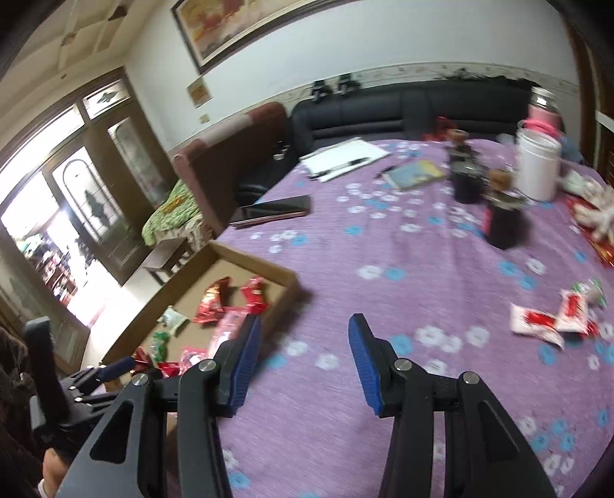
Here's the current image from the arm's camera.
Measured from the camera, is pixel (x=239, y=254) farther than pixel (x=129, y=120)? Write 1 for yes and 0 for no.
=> 0
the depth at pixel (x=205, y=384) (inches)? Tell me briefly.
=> That's 2.6 inches.
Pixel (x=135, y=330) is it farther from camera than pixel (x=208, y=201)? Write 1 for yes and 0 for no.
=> 0
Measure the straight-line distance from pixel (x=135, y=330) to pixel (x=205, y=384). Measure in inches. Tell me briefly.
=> It comes to 13.6 inches.
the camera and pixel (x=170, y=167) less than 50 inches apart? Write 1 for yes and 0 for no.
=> 0
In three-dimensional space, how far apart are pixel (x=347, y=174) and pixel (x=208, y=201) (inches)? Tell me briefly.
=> The distance is about 41.3 inches.
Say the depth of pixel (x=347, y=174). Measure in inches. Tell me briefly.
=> Pixel (x=347, y=174) sits about 19.8 inches away.
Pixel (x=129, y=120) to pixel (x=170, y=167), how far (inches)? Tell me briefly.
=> 39.6 inches or so.
